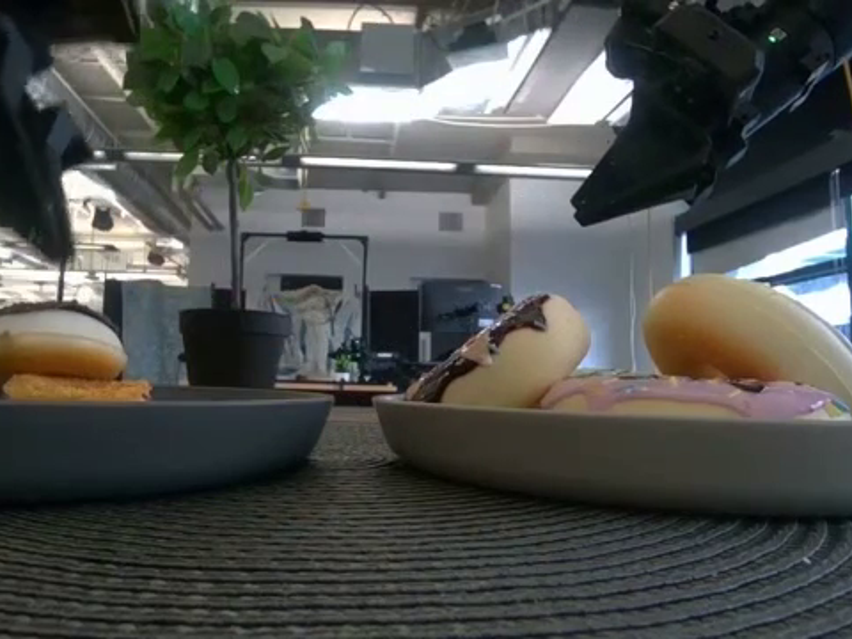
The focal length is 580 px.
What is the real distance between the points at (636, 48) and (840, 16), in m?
0.10
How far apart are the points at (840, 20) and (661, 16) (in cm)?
11.7
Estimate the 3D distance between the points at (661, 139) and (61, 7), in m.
0.32
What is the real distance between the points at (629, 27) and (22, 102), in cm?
35.1
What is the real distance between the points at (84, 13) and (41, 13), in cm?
1.7
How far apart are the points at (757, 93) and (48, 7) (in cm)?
33.2
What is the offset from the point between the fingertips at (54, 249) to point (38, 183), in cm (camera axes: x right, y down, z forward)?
0.1, -2.3, -1.4
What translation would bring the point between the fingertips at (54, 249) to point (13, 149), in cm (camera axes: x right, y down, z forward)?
-0.5, -3.4, -1.8
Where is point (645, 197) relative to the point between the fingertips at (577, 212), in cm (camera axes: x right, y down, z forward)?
4.5, -1.0, 0.1
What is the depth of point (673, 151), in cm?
33.3
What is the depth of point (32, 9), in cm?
24.4
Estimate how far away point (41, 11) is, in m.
0.25
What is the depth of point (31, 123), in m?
0.25
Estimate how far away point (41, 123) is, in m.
0.25
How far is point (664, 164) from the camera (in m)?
0.34
